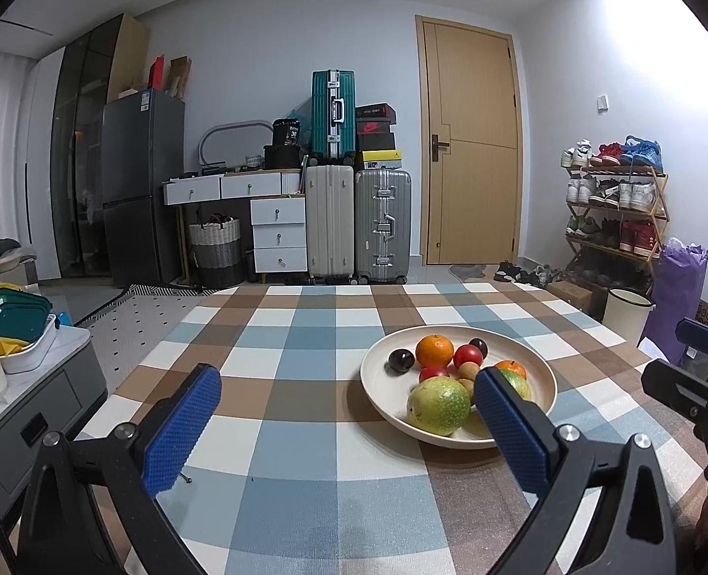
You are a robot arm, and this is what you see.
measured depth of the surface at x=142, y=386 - 258 mm
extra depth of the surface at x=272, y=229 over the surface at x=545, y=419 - 1741 mm
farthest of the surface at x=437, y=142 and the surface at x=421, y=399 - the surface at x=437, y=142
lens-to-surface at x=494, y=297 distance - 541 mm
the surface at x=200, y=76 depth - 1788 mm
